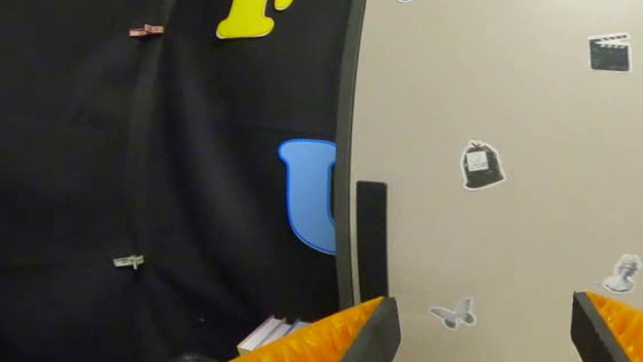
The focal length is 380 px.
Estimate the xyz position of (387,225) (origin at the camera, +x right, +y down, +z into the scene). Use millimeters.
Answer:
(64, 52, 376)

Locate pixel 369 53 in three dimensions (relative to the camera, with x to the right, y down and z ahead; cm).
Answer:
(4.4, -15.2, 37.5)

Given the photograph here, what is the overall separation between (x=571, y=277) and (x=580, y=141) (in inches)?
6.30

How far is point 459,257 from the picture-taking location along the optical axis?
35.0 centimetres

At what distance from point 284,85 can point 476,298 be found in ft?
2.54

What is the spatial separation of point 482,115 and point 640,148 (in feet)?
0.54

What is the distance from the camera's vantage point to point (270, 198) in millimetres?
976

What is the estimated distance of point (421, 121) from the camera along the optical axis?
0.35 meters

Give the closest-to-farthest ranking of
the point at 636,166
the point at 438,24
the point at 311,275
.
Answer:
the point at 636,166, the point at 438,24, the point at 311,275

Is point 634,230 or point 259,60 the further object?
point 259,60

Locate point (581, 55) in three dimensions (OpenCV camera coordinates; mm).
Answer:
(240, -139, 277)

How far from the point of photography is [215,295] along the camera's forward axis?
3.425 feet

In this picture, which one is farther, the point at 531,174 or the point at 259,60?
the point at 259,60

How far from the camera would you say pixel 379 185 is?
1.217 ft

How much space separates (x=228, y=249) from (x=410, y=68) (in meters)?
0.82

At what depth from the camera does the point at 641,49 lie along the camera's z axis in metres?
0.25

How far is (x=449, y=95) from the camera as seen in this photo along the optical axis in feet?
1.11

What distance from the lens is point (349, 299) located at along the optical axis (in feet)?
1.33

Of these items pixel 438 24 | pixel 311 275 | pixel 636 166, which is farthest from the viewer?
pixel 311 275

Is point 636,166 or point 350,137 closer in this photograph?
point 636,166

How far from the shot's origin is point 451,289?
0.36 m

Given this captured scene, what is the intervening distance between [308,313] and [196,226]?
1.311 ft

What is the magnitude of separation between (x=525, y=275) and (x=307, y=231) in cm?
65.9
